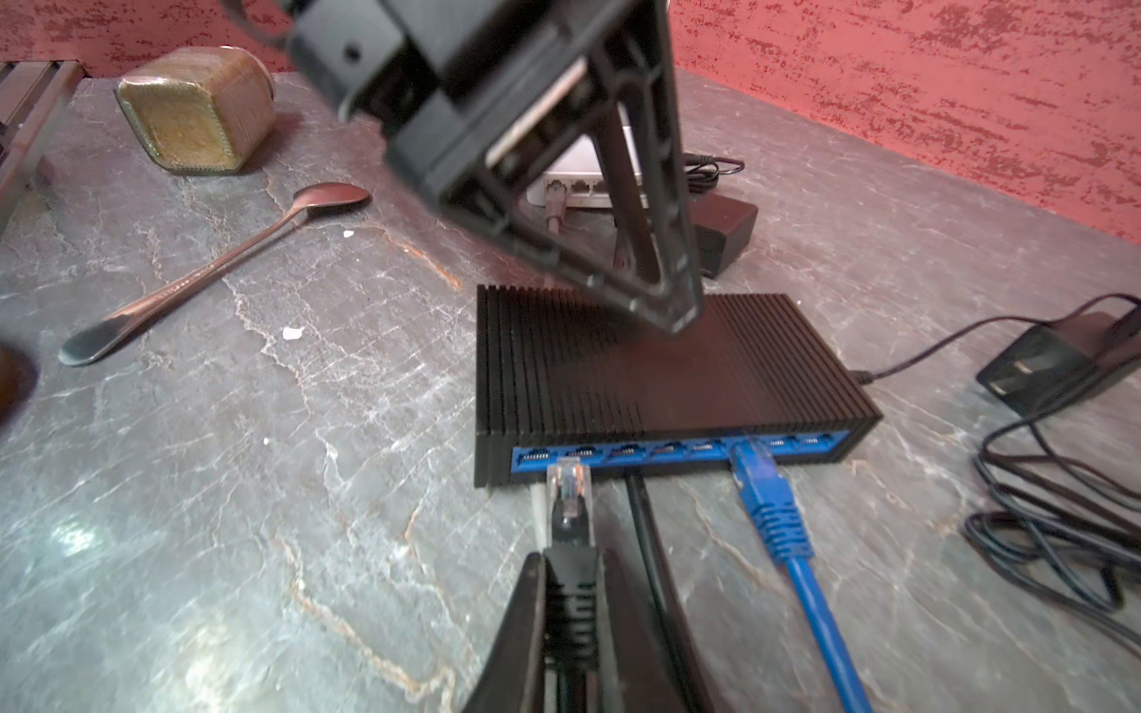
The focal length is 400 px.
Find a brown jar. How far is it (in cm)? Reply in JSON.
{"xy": [195, 112], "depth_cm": 24.0}
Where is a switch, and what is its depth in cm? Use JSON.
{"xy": [648, 370], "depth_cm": 14.1}
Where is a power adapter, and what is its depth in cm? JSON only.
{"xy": [1038, 363], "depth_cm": 17.4}
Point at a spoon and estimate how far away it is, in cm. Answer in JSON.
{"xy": [210, 271], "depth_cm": 19.1}
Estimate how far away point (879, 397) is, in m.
0.184
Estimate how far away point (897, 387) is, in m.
0.190
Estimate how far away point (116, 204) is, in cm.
23.1
